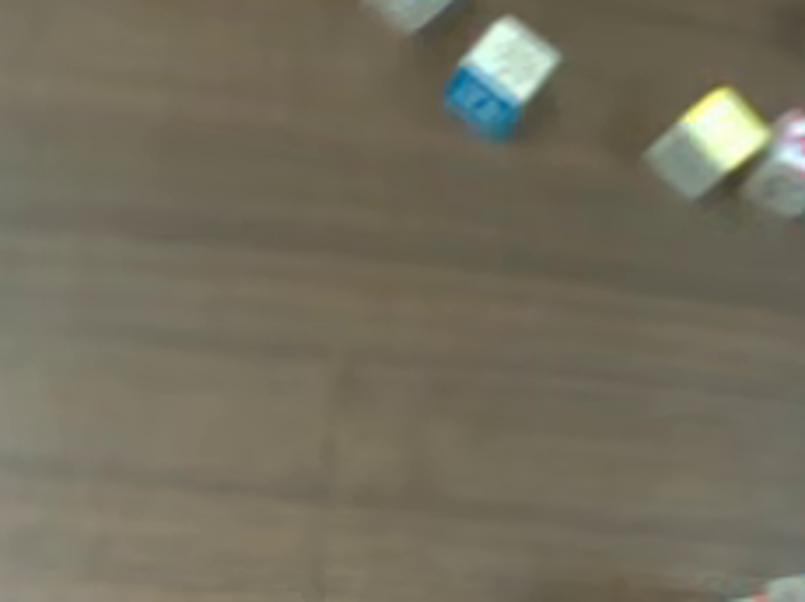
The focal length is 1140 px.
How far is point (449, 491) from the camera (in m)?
0.417
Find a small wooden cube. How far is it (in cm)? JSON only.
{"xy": [715, 134], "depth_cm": 47.2}
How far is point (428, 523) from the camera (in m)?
0.411
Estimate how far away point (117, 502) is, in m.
0.387
